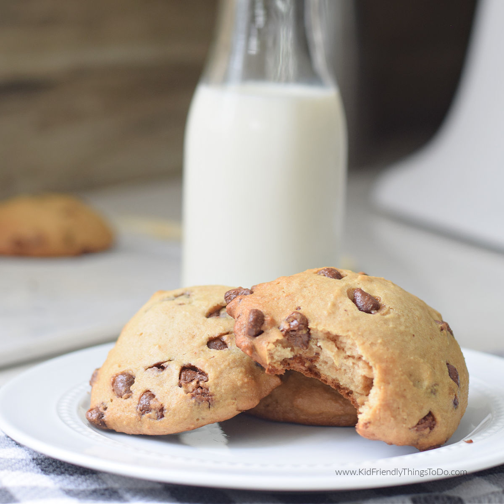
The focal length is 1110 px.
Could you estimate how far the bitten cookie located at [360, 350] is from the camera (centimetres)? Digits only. 30.1
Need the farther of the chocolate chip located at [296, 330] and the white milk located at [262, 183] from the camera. white milk
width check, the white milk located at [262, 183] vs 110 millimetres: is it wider nope
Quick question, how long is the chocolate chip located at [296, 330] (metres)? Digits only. 0.010
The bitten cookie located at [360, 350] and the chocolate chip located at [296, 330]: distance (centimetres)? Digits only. 1.8
